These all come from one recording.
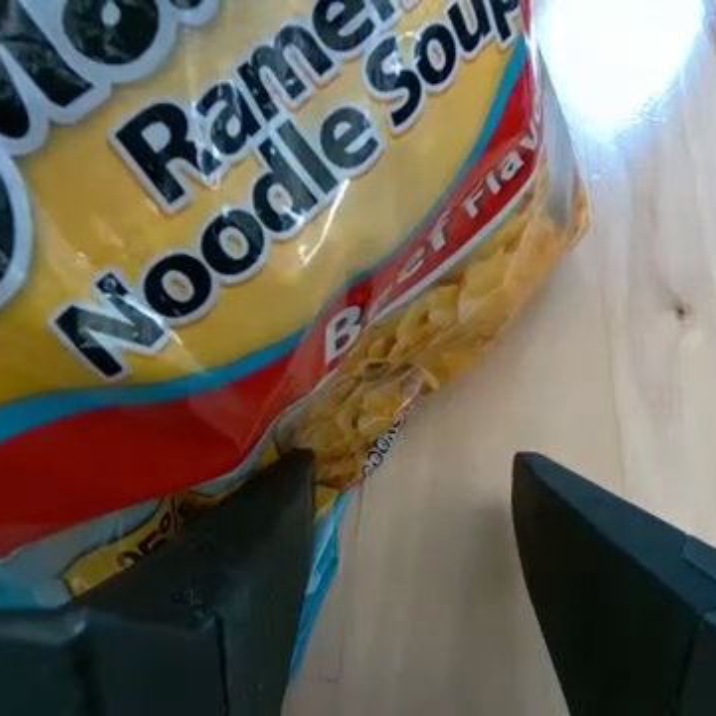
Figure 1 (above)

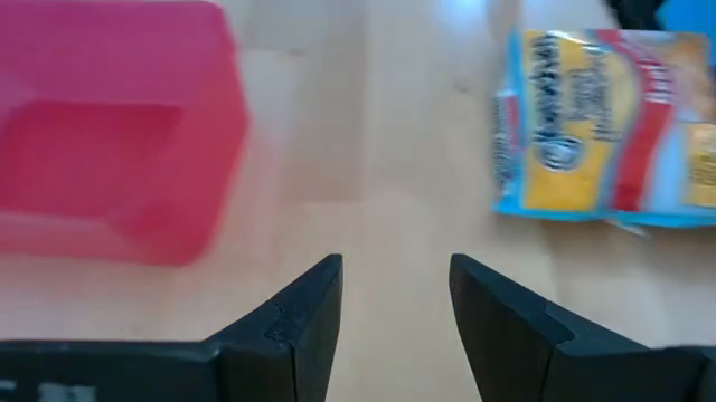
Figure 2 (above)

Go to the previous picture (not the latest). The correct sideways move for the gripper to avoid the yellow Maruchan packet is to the right.
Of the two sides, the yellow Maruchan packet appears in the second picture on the right.
